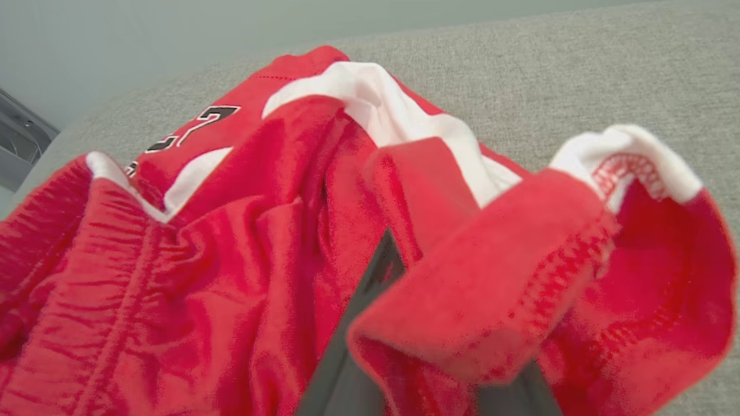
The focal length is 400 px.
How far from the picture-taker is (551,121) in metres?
0.16

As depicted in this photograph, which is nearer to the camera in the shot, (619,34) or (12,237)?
(12,237)

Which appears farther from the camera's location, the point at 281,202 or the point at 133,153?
the point at 133,153

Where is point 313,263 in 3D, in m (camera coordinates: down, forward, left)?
(0.017, 0.125, 0.017)

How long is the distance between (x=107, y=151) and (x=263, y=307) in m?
0.18

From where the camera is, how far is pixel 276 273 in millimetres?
115

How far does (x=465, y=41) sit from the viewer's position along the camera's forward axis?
0.675ft

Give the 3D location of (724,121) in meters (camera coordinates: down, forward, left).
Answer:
(-0.033, 0.136, -0.135)

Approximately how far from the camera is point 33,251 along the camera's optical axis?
0.422ft

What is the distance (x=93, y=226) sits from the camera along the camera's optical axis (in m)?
0.11

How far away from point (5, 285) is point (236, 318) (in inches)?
2.84

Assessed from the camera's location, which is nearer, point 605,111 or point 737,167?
point 737,167

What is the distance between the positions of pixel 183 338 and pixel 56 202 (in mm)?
64

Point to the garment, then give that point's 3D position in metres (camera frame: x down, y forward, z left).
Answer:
(161,323), at (0.031, 0.112, 0.055)

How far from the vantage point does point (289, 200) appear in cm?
13.5

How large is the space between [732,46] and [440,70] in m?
0.13

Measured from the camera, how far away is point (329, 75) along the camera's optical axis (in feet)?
0.51

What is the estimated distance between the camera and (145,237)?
11.9 cm
